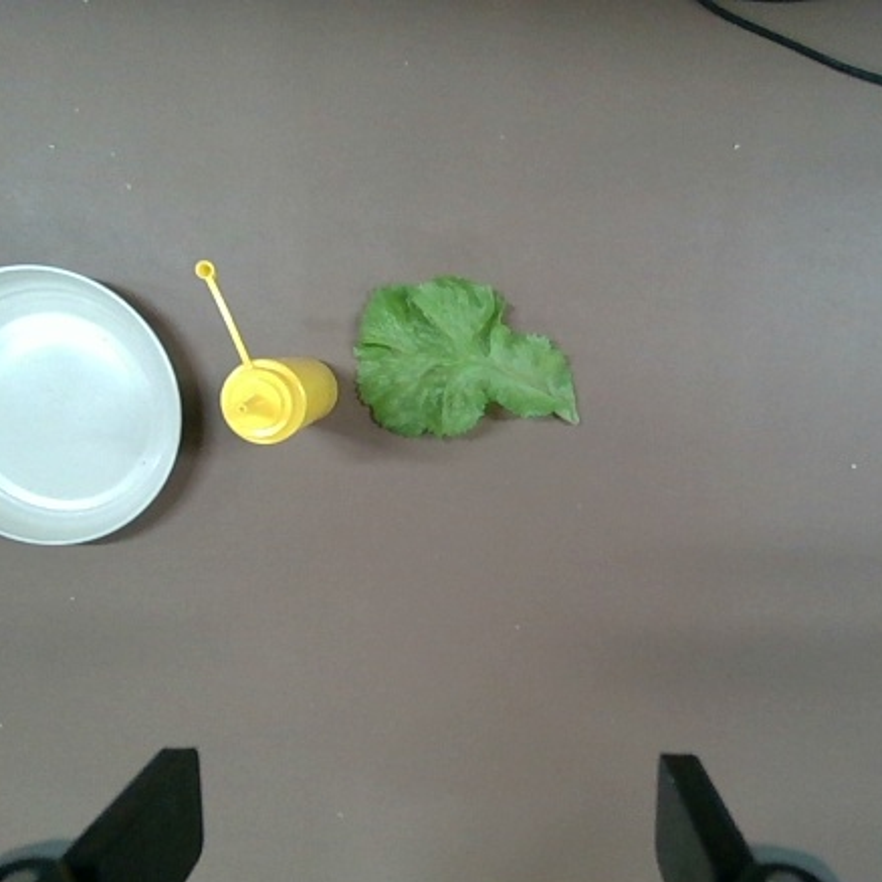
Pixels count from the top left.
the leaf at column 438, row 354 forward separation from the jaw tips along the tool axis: 16 in
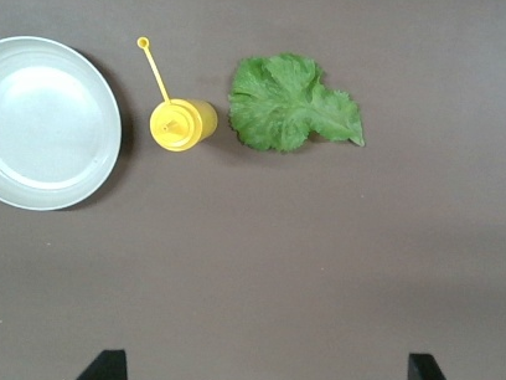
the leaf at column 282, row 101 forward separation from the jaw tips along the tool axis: 16 in
